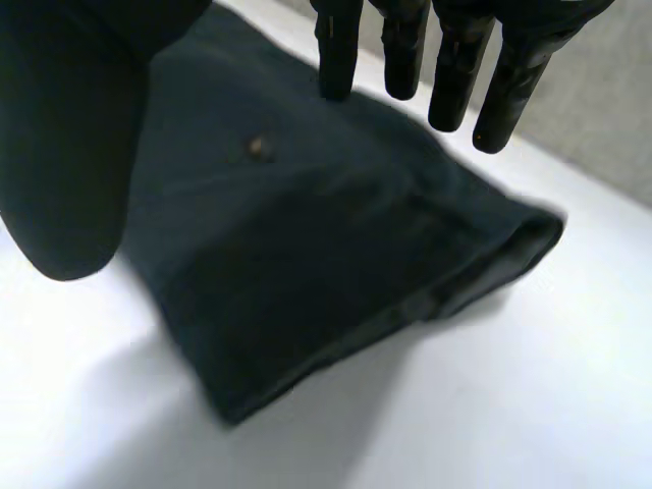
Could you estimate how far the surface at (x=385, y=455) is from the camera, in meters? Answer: about 0.157 m
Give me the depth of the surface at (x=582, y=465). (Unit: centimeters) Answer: about 18.6 cm
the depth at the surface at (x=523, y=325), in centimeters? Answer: about 25.1 cm
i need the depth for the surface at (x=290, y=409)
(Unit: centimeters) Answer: about 15.8 cm
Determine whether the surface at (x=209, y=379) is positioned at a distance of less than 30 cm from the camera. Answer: yes
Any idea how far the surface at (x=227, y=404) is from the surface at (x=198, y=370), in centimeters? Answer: about 1.8 cm
